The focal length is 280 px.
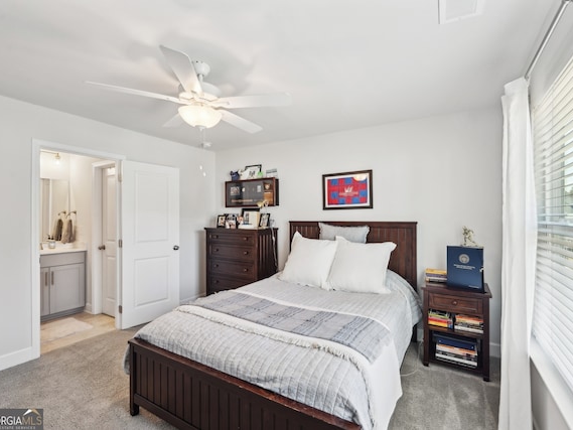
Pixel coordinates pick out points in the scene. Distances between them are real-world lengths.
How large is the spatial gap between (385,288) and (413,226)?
818 millimetres

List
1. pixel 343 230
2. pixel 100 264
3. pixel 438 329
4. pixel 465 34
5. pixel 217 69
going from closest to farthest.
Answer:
pixel 465 34, pixel 217 69, pixel 438 329, pixel 343 230, pixel 100 264

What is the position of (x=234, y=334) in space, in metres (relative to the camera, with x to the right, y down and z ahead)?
(-0.31, 0.71, 1.68)

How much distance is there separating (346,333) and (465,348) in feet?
4.64

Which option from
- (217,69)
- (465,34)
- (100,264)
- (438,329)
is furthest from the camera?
(100,264)

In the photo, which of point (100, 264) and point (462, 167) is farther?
point (100, 264)

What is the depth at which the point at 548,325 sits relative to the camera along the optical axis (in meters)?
1.54

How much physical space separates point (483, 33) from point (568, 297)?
4.78ft

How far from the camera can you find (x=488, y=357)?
7.07 feet

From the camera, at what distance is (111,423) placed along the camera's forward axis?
6.13 feet

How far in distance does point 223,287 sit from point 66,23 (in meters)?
2.96

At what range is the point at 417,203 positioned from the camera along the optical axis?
2919mm

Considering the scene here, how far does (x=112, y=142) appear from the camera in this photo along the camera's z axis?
332cm

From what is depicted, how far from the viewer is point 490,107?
8.43 feet

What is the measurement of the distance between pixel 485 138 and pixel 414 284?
159cm

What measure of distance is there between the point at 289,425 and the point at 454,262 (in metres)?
1.94

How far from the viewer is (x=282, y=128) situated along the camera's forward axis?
3.29m

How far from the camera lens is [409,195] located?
2965 mm

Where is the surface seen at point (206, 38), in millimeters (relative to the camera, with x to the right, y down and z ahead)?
(-448, -1004, 1631)

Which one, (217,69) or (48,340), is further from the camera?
(48,340)

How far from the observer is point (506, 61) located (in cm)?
179

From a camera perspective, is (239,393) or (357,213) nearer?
(239,393)

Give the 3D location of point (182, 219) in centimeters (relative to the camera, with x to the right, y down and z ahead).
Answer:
(-148, 6, 413)
